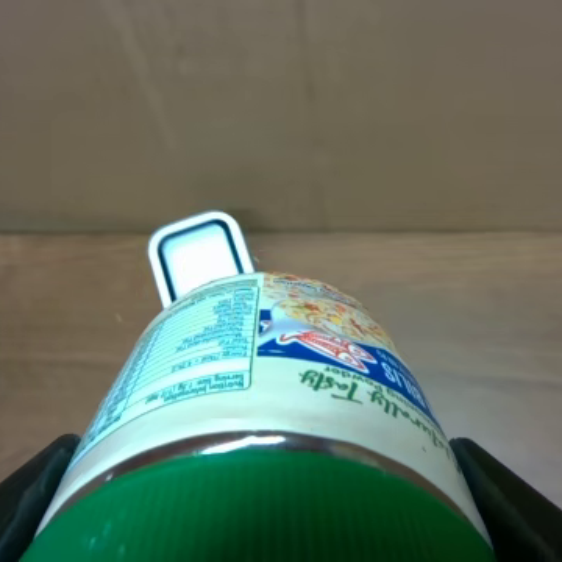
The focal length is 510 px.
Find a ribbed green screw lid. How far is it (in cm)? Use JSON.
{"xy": [252, 505], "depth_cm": 5.9}
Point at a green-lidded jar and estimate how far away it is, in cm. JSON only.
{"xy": [263, 453], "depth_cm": 6.4}
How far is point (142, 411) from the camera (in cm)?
7.6
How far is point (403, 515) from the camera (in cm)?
6.1
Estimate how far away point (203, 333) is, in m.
0.091
